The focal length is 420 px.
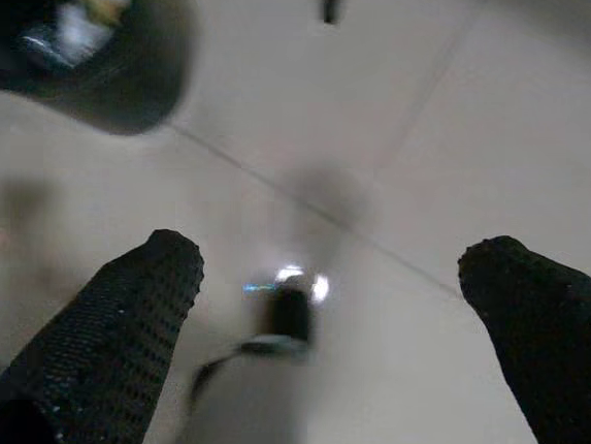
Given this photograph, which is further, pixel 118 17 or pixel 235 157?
pixel 235 157

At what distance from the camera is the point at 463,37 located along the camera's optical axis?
65.4cm

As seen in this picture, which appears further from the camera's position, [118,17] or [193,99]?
[193,99]

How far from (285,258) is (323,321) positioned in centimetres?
11.0

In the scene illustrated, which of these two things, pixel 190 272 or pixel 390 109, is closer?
pixel 190 272

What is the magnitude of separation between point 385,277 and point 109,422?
0.59 m

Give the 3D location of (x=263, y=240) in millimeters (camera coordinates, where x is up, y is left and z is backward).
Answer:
(-27, 48, -632)

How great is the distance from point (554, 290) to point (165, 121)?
64.2cm

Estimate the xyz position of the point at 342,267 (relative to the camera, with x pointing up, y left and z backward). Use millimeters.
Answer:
(-69, -71, -630)

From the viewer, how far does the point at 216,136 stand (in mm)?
639

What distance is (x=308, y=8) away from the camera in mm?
639

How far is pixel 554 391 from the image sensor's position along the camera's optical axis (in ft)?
0.23

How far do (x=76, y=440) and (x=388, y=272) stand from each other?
599mm

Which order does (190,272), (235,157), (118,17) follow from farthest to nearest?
1. (235,157)
2. (118,17)
3. (190,272)

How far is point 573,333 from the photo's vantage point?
66mm

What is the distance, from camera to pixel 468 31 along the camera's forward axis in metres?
0.66

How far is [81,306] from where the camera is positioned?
0.07 metres

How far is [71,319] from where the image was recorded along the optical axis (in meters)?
0.07

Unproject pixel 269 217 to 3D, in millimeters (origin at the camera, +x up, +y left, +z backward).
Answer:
(7, 39, -633)

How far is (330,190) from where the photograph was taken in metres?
0.63

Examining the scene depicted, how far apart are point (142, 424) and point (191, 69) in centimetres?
64.3

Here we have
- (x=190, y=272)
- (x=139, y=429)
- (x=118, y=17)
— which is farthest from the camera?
(x=118, y=17)

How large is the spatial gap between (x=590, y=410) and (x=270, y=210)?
57.9 cm
